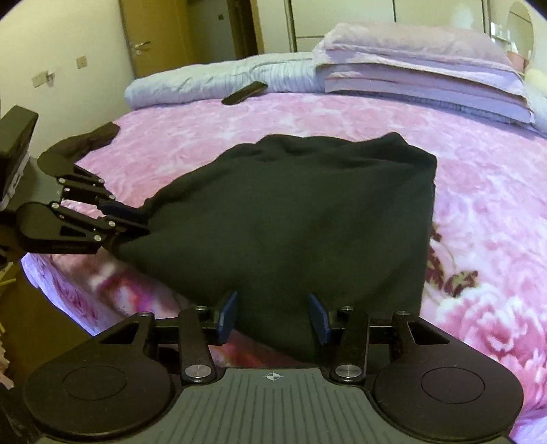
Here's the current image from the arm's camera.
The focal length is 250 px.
Pixel 400,232 closer than 400 mm to the lens?

Yes.

Let me know the depth of pixel 230,202. I need it in mm.

215 mm.

Work out how far pixel 96,193 is from the camera's viewpoint. I need it in mm.

211 mm.

Which sits further from the lens, pixel 128,50 or pixel 62,241?

Pixel 128,50.

Say how far pixel 357,293 is from pixel 400,232. I need it in mm.

78 mm.

Can you measure pixel 205,286 to pixel 128,50? I need it in mm.

2072 mm.

